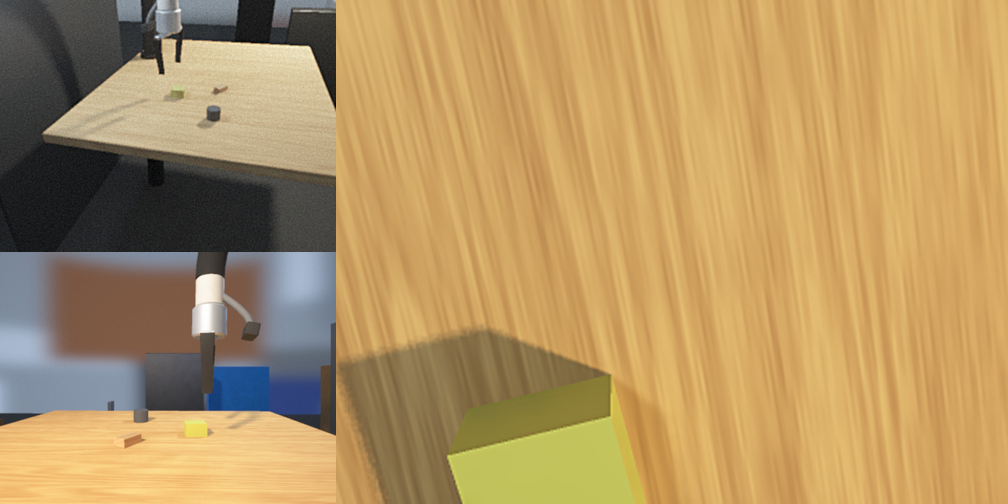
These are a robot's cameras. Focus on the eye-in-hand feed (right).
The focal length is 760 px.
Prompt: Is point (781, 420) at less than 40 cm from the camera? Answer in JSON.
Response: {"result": true}

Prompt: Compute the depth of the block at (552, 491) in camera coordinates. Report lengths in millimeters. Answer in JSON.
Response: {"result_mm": 184}

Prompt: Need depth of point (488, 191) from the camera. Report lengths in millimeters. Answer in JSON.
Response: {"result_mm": 193}

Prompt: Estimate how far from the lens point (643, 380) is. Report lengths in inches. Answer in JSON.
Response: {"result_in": 8.2}

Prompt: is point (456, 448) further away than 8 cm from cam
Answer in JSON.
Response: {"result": true}

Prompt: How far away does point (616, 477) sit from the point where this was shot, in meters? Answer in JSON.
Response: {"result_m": 0.184}

